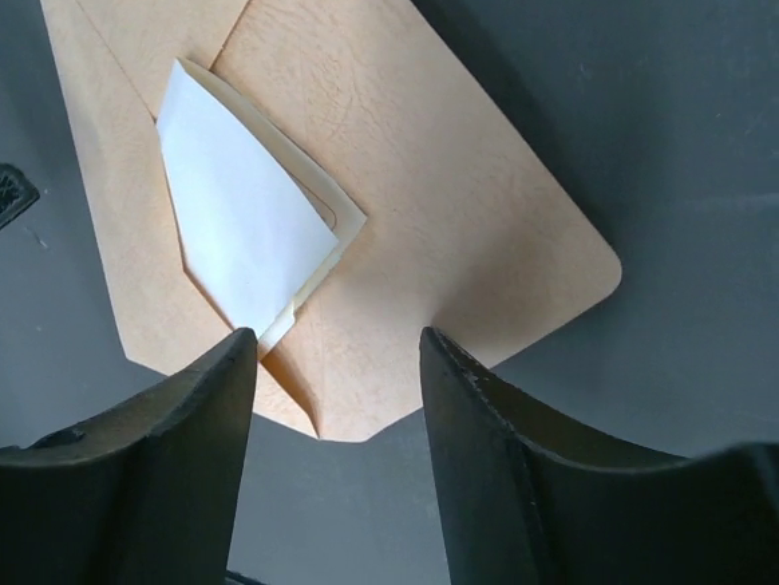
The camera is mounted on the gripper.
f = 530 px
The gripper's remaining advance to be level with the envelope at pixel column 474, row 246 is 0.013 m.
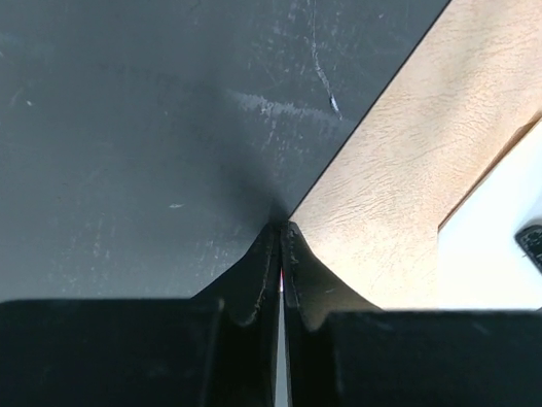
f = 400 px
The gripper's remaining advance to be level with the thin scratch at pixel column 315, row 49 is 0.023 m.
